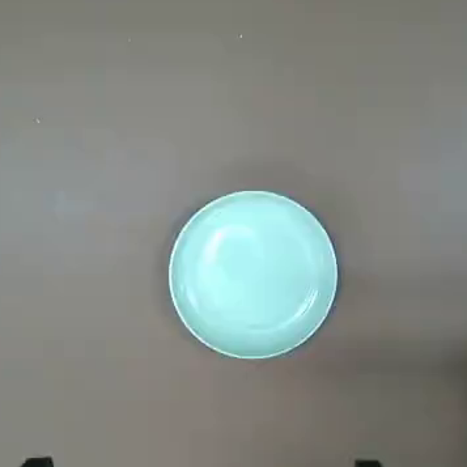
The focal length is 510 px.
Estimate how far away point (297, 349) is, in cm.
63.4
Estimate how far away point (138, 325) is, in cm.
63.0
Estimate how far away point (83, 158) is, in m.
0.61
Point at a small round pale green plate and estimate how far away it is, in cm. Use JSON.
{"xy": [253, 276], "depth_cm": 61.4}
